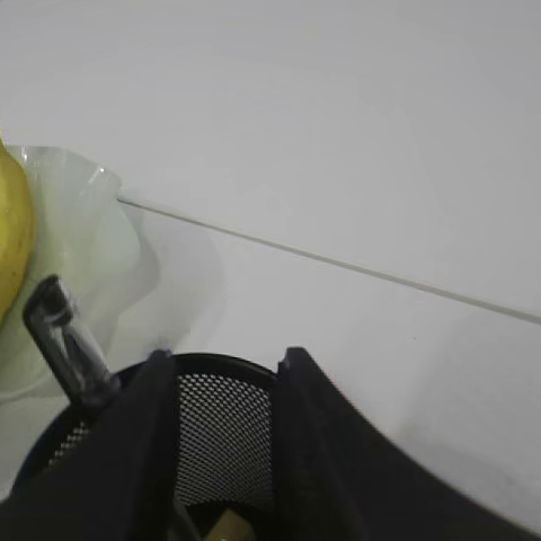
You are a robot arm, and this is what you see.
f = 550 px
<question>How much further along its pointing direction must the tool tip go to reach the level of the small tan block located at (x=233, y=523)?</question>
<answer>46 millimetres.</answer>
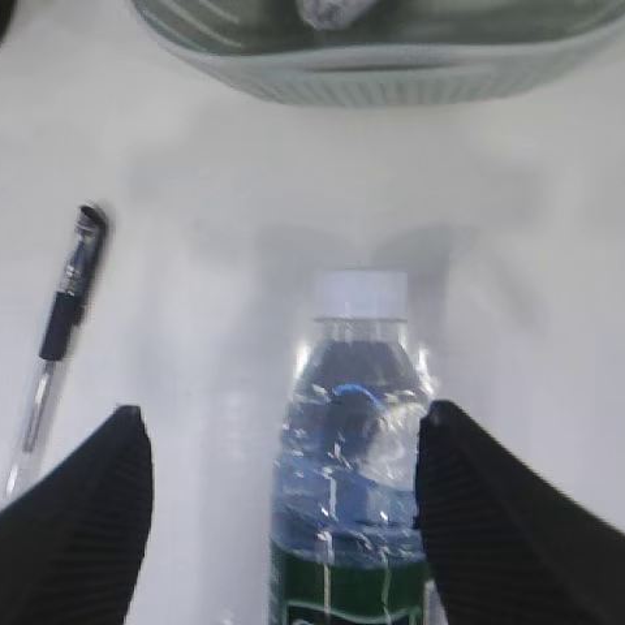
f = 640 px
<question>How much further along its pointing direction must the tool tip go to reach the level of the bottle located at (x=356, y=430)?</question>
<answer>70 millimetres.</answer>
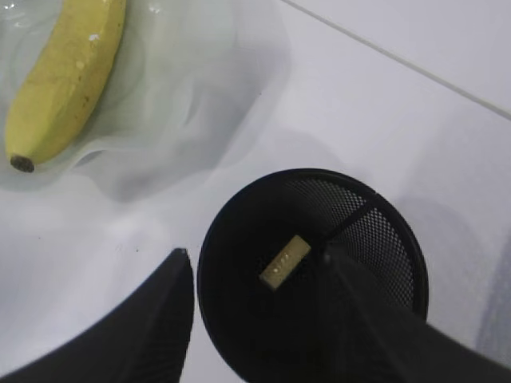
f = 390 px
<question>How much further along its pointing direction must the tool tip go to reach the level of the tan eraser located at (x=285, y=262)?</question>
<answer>82 millimetres.</answer>
